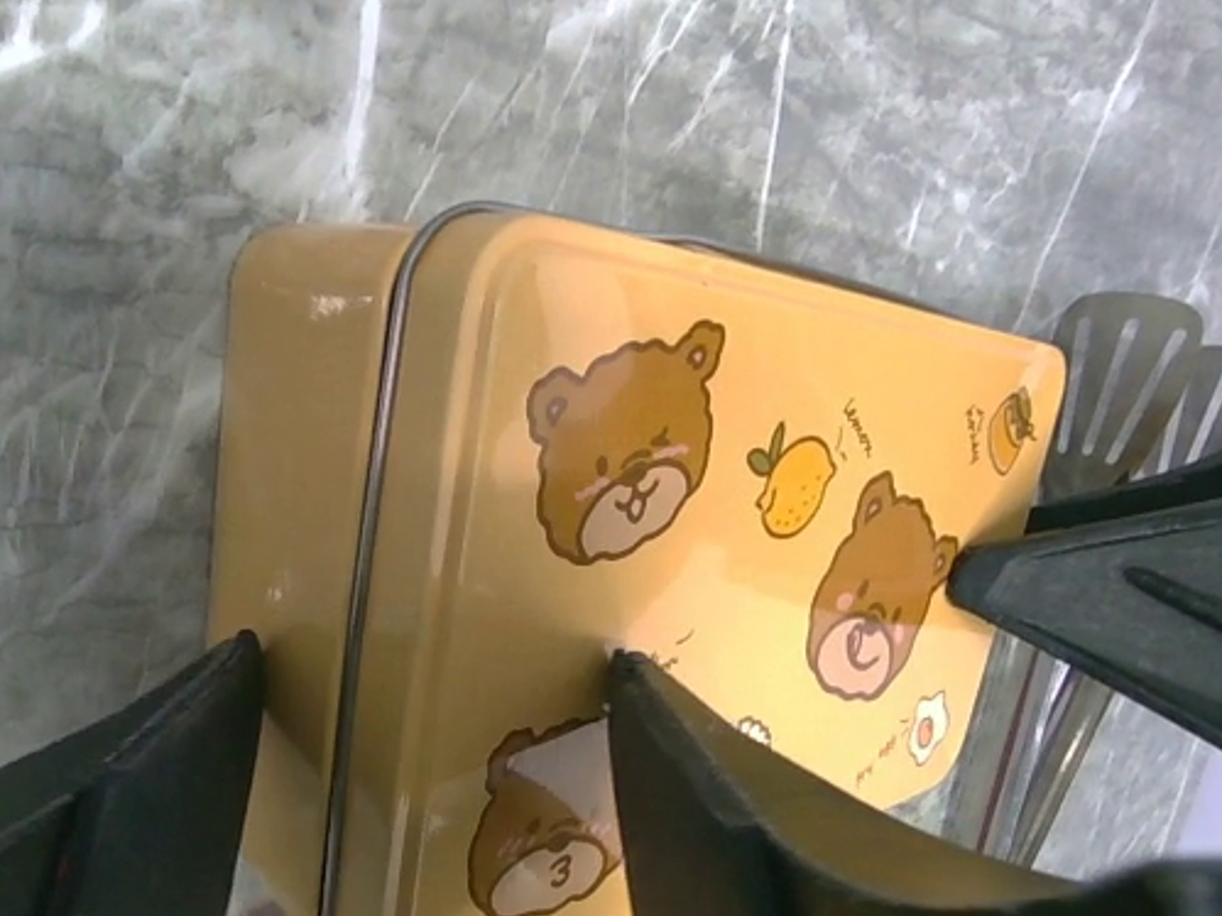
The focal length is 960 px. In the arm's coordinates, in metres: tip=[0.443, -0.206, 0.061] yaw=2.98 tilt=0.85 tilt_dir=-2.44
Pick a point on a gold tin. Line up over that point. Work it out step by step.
Gold tin: at (530, 446)
Spot straight below the gripper: (436, 666)
Offset right in the picture ≈ 0.005 m
Offset up in the picture ≈ 0.036 m
Picture right, in the arm's axes = (cos(yaw), sin(yaw)) = (cos(2.98), sin(2.98)) = (-0.987, 0.161)
Picture up, in the arm's axes = (-sin(yaw), cos(yaw)) = (-0.161, -0.987)
Move = offset right × picture right + offset up × picture up = 0.005 × (-0.987, 0.161) + 0.036 × (-0.161, -0.987) = (-0.011, -0.035) m
Goal = tip + move = (0.443, -0.206) + (-0.011, -0.035) = (0.432, -0.241) m
Length of the move = √((-0.011)² + (-0.035)²) = 0.037 m
Lined up to begin with (within 0.02 m)? 0.037 ≥ 0.02, so no
